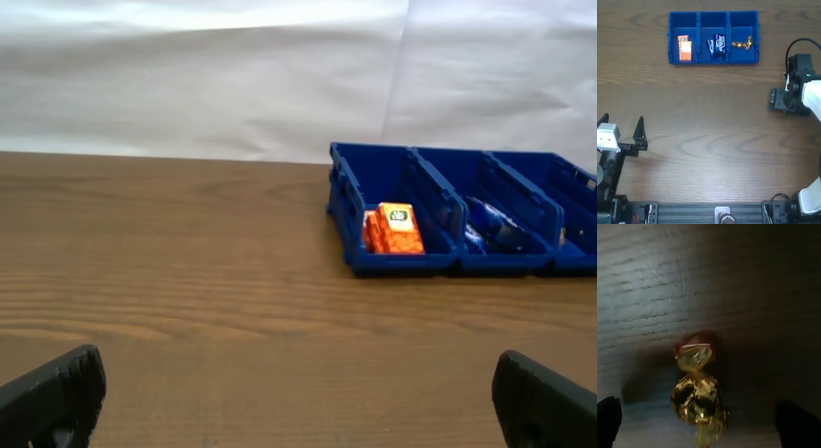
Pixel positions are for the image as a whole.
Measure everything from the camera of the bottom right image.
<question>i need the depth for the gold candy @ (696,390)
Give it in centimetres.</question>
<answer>Roughly 8.6 cm</answer>
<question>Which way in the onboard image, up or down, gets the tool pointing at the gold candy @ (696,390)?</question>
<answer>Up</answer>
